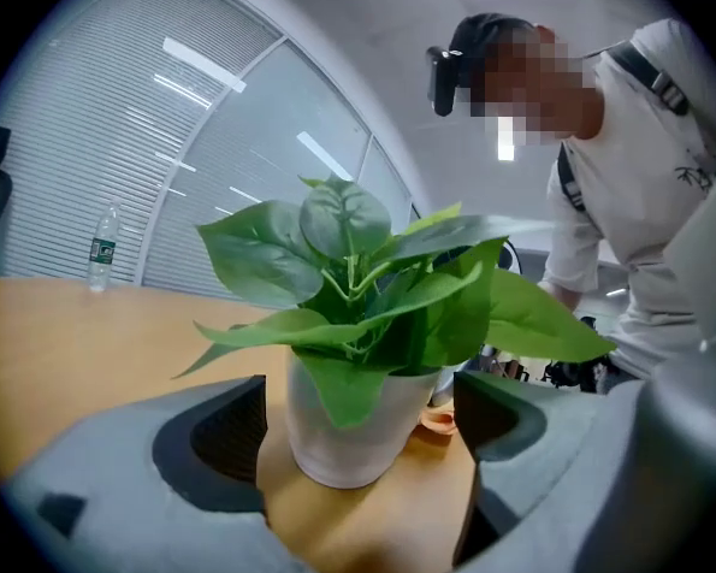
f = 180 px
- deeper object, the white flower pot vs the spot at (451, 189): The spot at (451, 189)
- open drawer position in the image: Not in frame
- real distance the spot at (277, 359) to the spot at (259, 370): 52 millimeters
